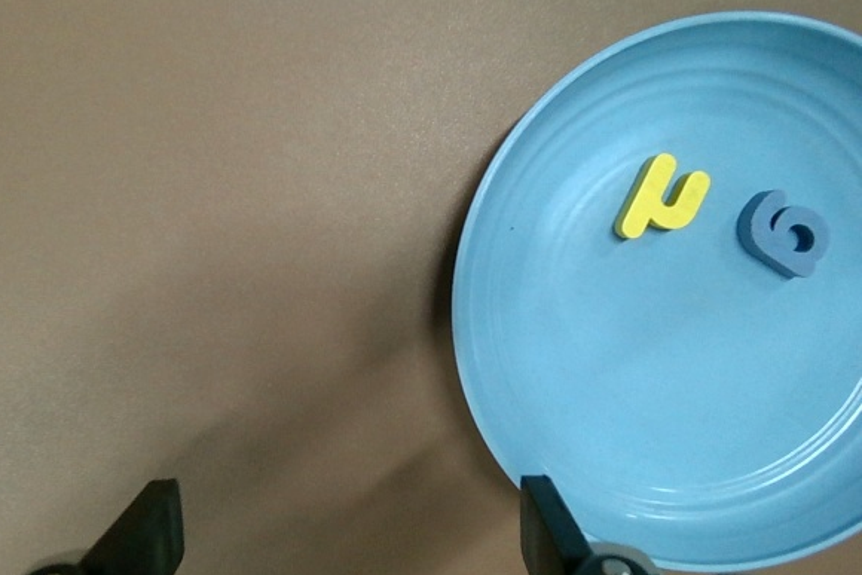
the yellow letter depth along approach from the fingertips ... 52 millimeters.
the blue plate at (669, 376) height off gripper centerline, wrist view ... Up: 14 millimeters.
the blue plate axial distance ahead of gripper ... 57 millimeters.
